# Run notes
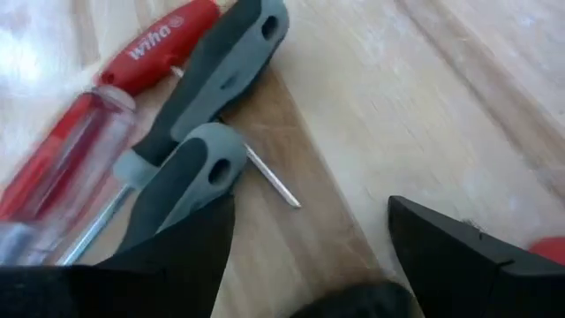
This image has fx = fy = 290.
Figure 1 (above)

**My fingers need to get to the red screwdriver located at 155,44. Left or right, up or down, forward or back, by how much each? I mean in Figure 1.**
The fingertips need to go 7.3cm to the left, 6.0cm up and 5.1cm forward.

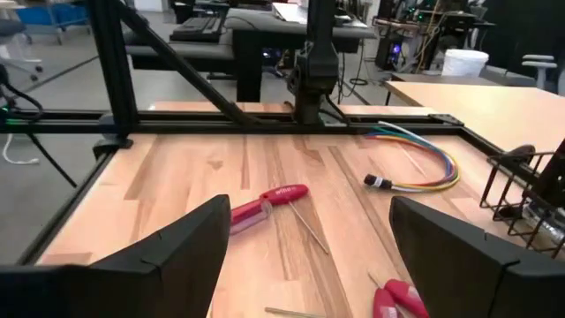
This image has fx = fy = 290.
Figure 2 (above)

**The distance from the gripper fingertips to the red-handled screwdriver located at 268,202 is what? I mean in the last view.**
Close to 28.0cm.

